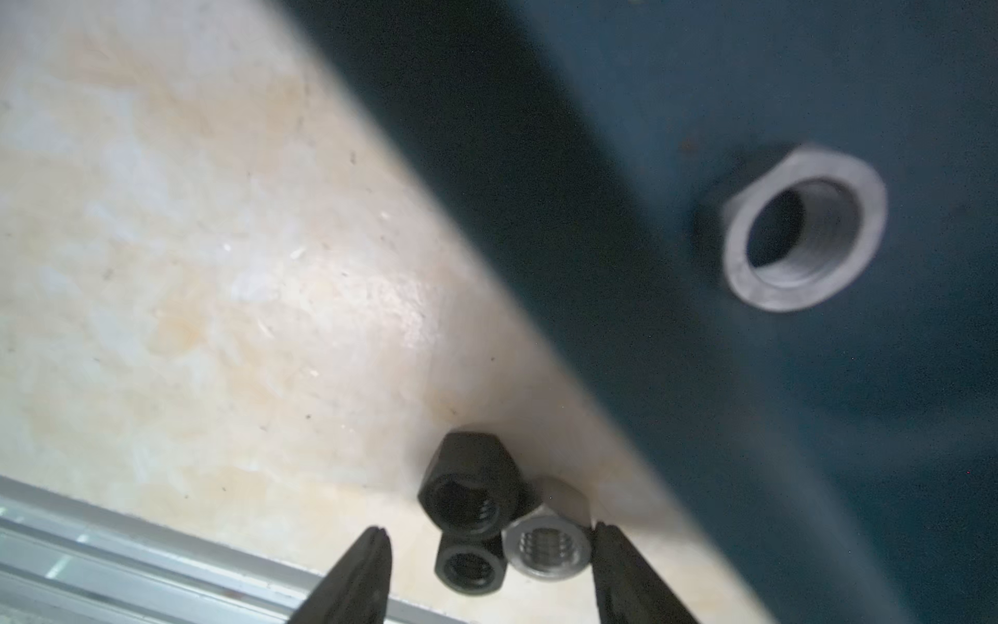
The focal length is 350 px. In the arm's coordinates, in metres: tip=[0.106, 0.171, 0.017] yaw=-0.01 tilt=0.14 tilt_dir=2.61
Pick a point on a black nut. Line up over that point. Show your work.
Black nut: at (469, 490)
Where the gripper would land: (494, 530)
Offset right in the image ≈ -0.007 m
Offset up in the image ≈ 0.009 m
Image right, in the arm's axes = (cos(yaw), sin(yaw)) = (cos(-0.01), sin(-0.01)) = (1.000, -0.010)
Image up, in the arm's axes = (-sin(yaw), cos(yaw)) = (0.010, 1.000)
Move = offset right · image right + offset up · image up = -0.007 · (1.000, -0.010) + 0.009 · (0.010, 1.000) = (-0.007, 0.009) m
Goal = tip + move = (0.106, 0.171) + (-0.007, 0.009) = (0.099, 0.180) m
Distance to move = √((-0.007)² + 0.009²) = 0.011 m
Lined up before the move (within 0.02 m)? 0.011 < 0.02, so yes
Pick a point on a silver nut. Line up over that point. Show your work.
Silver nut: at (546, 540)
Where the gripper would land: (494, 530)
Offset right in the image ≈ 0.015 m
Offset up in the image ≈ -0.007 m
Image right, in the arm's axes = (cos(yaw), sin(yaw)) = (cos(-0.01), sin(-0.01)) = (1.000, -0.010)
Image up, in the arm's axes = (-sin(yaw), cos(yaw)) = (0.010, 1.000)
Move = offset right · image right + offset up · image up = 0.015 · (1.000, -0.010) + (-0.007) · (0.010, 1.000) = (0.015, -0.007) m
Goal = tip + move = (0.106, 0.171) + (0.015, -0.007) = (0.121, 0.164) m
Distance to move = √(0.015² + (-0.007)²) = 0.017 m
Lined up before the move (within 0.02 m)? 0.017 < 0.02, so yes
